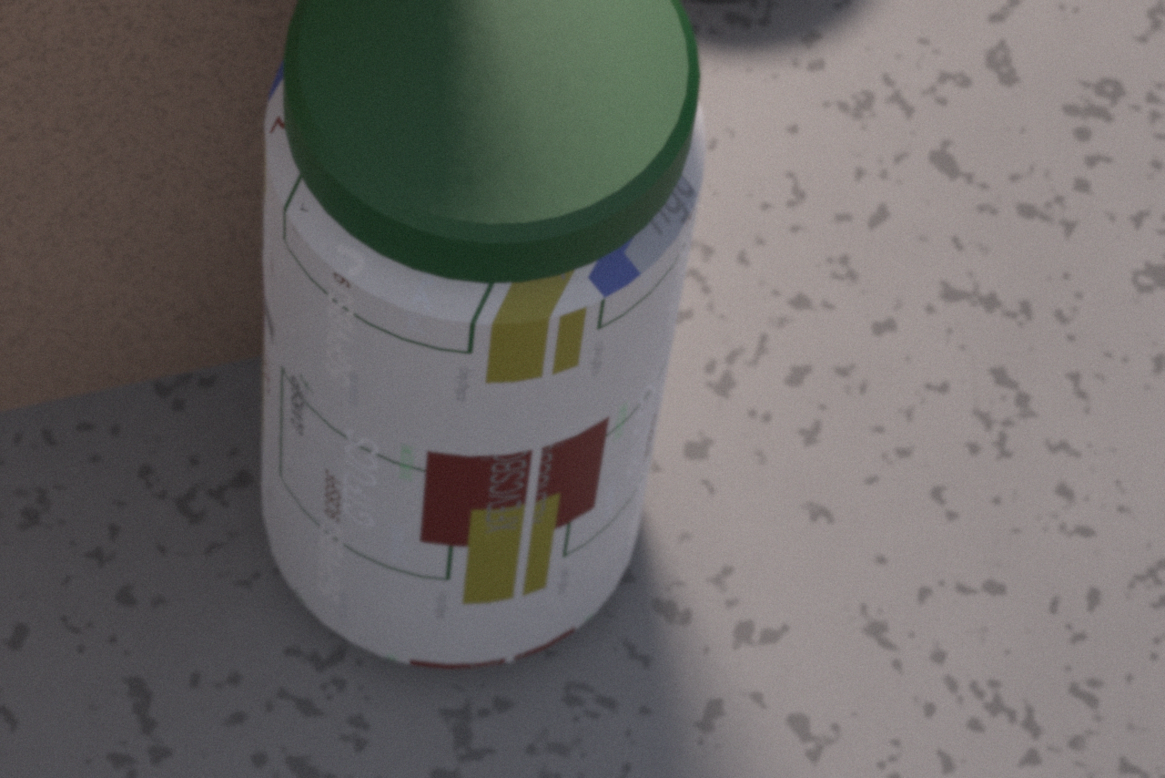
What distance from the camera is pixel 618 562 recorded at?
26.54 inches

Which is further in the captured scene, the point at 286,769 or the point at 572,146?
the point at 286,769

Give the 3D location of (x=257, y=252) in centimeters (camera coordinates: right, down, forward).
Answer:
(-5.6, -2.3, 67.7)

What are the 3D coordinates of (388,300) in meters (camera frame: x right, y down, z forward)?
(-0.028, -0.013, 0.575)

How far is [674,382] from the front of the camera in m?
0.712

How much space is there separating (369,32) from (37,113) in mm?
74

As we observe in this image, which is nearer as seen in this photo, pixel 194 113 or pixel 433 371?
pixel 433 371

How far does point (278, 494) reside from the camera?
0.659 metres

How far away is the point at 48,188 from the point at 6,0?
2.12 inches

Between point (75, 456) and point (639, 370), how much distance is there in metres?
0.130

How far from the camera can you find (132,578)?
0.684m

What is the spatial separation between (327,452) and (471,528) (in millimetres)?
26

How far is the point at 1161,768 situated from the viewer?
681 mm

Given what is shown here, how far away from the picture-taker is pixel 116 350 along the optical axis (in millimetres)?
692

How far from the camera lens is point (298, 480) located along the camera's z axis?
2.111 feet

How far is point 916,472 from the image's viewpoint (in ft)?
2.317

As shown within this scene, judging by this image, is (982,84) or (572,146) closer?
(572,146)
